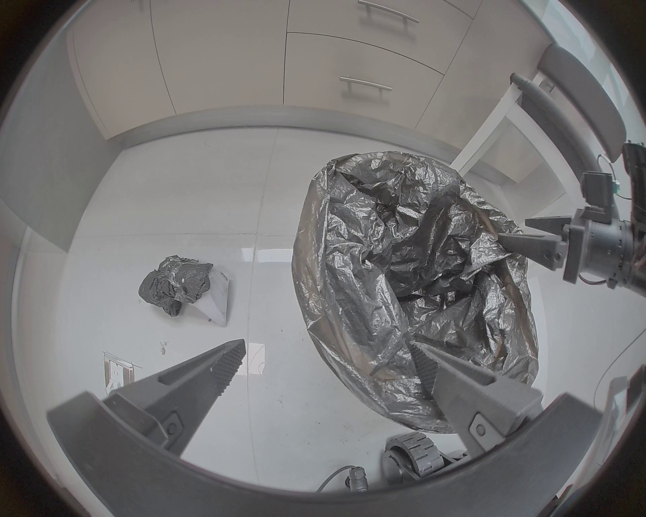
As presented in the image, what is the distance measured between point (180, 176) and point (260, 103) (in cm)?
33.5

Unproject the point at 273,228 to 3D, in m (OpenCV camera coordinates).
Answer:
(-0.115, -0.071, 0.388)

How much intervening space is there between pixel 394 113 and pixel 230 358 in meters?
0.71

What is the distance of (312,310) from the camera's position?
0.320ft

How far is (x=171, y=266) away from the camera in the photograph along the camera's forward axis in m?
0.24

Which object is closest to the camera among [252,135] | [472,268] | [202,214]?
[472,268]

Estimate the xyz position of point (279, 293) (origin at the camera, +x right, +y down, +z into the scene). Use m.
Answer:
(-0.086, 0.067, 0.338)

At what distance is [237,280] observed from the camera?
0.33 meters

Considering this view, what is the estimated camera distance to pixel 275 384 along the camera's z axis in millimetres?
270

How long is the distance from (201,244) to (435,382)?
1.464 ft

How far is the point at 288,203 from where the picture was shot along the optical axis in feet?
1.38

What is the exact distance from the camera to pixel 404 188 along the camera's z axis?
163 millimetres

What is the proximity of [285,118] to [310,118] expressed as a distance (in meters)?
0.09

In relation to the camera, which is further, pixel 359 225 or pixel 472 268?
pixel 472 268

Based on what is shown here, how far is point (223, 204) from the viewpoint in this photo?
39.3 cm

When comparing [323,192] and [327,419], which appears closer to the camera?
[323,192]

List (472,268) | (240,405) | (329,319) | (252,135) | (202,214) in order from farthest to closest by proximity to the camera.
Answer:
1. (252,135)
2. (202,214)
3. (240,405)
4. (472,268)
5. (329,319)

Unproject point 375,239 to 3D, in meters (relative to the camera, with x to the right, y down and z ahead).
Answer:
(0.035, -0.013, 0.113)

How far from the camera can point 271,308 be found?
32.3 cm

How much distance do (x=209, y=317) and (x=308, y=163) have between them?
484 mm

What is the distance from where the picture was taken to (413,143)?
1.931 ft

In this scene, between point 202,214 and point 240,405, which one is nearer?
point 240,405

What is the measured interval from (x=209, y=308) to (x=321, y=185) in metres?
0.29
